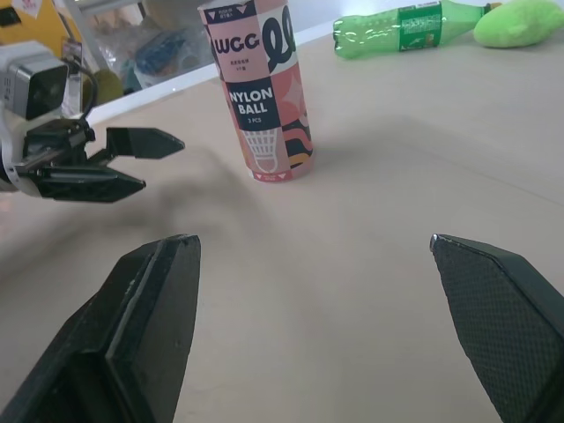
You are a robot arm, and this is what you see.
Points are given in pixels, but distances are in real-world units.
Prompt: Let me check the distance from the point at (189, 340) to the point at (434, 34).
Response: 21.1 inches

Prompt: Give the 3D distance separating the point at (393, 172) and the point at (295, 259).
Response: 4.7 inches

Prompt: Find the distance between the point at (189, 340) and the camera.
Response: 3.3 inches

